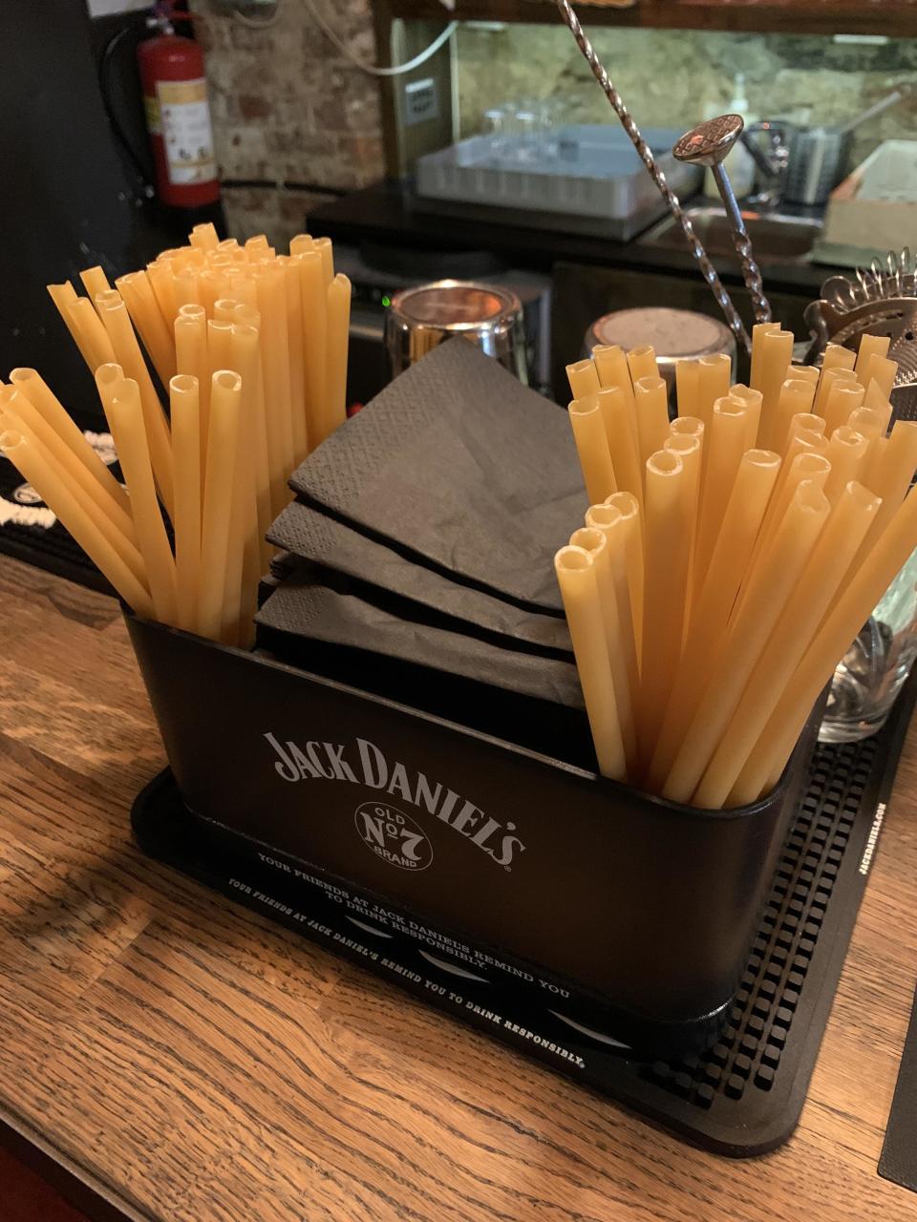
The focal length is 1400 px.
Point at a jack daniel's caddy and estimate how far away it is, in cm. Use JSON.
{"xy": [465, 848], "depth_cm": 51.9}
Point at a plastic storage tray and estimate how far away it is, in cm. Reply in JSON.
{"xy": [560, 174], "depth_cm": 165.7}
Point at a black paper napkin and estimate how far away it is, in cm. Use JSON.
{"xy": [407, 637], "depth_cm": 51.9}
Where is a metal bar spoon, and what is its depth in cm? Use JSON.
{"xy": [712, 157], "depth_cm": 60.7}
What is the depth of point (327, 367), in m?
0.60
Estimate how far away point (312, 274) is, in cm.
57.4
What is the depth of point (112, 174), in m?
1.78
